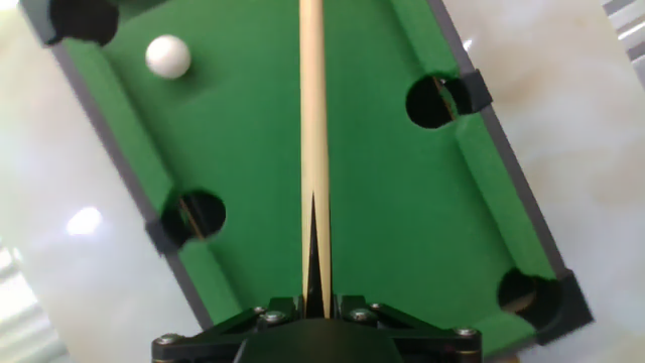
Give me the range from the camera to the spot at pixel (435, 234). Answer: Approximately 30.9 cm.
Tell me the distance between the camera and the spot at pixel (552, 80). Answer: Approximately 35.8 cm.
Could you estimate how far the spot at pixel (205, 214) is from the camera? Answer: Approximately 31.7 cm.
